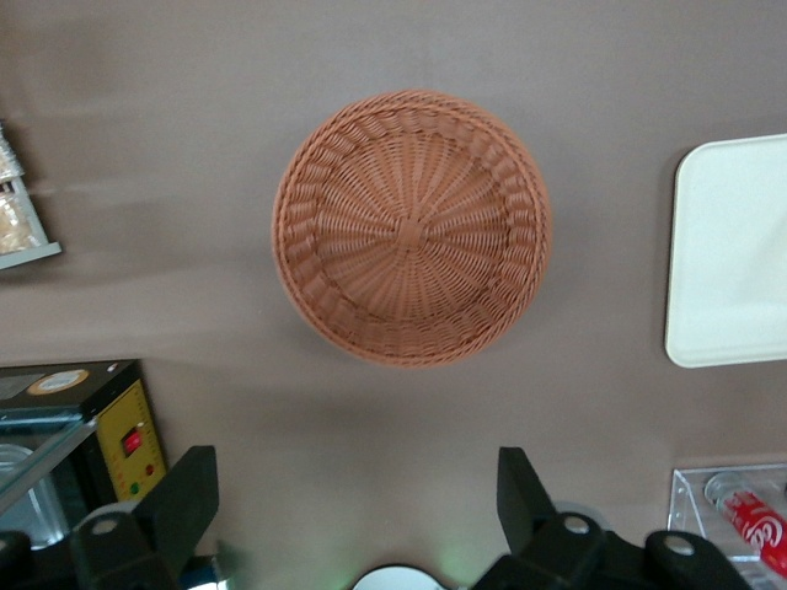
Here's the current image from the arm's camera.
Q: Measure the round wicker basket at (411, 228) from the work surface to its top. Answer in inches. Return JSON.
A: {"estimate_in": 2.4}
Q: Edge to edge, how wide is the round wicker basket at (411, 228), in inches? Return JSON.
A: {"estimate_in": 11.3}
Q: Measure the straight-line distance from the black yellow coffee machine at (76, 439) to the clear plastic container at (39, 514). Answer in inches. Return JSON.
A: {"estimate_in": 4.3}
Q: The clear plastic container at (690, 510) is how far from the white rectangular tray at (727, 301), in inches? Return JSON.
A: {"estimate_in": 12.0}
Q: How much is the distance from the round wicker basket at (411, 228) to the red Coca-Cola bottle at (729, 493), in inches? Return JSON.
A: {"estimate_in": 21.2}
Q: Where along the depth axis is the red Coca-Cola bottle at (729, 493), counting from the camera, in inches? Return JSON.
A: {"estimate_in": 24.3}
